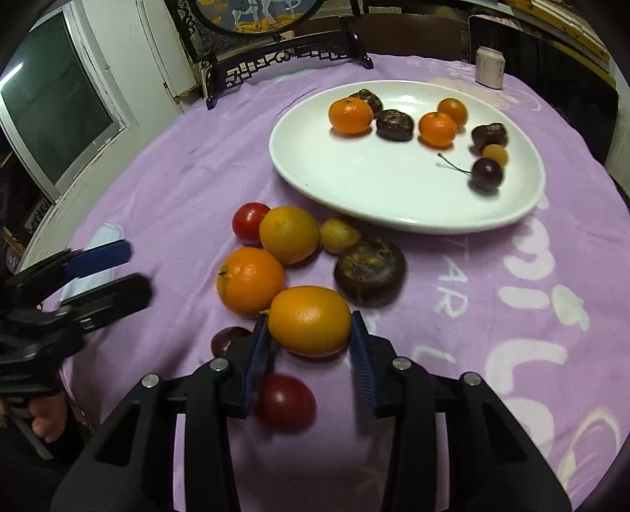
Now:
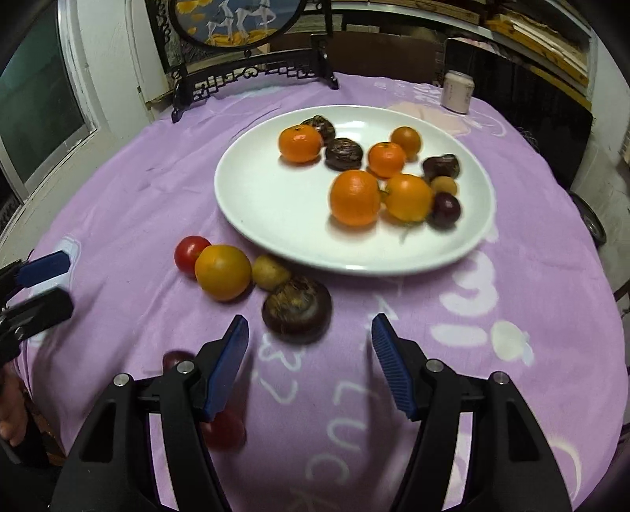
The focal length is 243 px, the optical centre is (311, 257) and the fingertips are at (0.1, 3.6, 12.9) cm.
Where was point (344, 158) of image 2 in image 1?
[398, 128]
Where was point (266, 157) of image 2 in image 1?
[318, 128]
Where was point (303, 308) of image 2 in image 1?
[380, 267]
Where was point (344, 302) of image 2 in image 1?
[416, 263]
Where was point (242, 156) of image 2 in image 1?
[295, 126]
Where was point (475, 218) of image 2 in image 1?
[527, 184]
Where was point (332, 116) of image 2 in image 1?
[377, 90]
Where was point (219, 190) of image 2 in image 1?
[276, 158]
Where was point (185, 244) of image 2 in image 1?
[244, 211]
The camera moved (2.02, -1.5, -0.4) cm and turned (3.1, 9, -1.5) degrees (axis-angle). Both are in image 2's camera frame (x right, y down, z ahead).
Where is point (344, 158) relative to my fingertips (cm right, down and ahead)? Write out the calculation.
In image 1: (398, 128)
Lens distortion: too large to triangulate
Estimated depth ~ 21.6 cm
Right of the camera ~ 3.1 cm
Down from the camera ~ -9.4 cm
From the fingertips = (right, down, depth) - fingertips = (3.1, -9.4, 21.6) - (0.1, 3.6, 12.9) = (3.0, -13.0, 8.7) cm
Between the fingers? no
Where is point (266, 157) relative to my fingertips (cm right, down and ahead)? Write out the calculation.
In image 1: (318, 128)
Lens distortion: too large to triangulate
Estimated depth ~ 24.4 cm
Right of the camera ~ -4.9 cm
Down from the camera ~ -10.8 cm
From the fingertips = (right, down, depth) - fingertips = (-4.9, -10.8, 24.4) - (0.1, 3.6, 12.9) = (-5.0, -14.4, 11.5) cm
Between the fingers? no
